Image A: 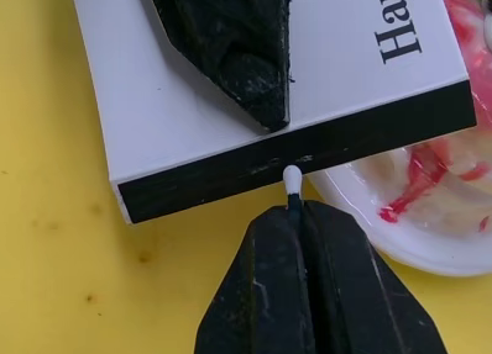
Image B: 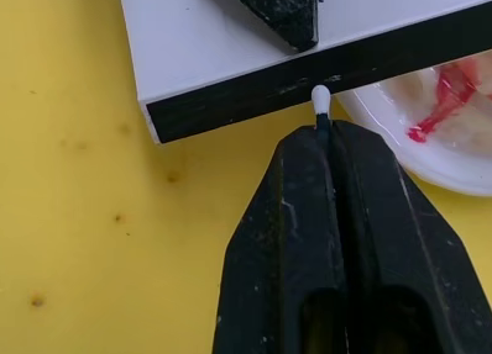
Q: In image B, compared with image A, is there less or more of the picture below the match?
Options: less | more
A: more
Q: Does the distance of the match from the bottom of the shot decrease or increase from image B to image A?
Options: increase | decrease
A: decrease
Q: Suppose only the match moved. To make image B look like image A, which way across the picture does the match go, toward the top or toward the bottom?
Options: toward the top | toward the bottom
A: toward the bottom
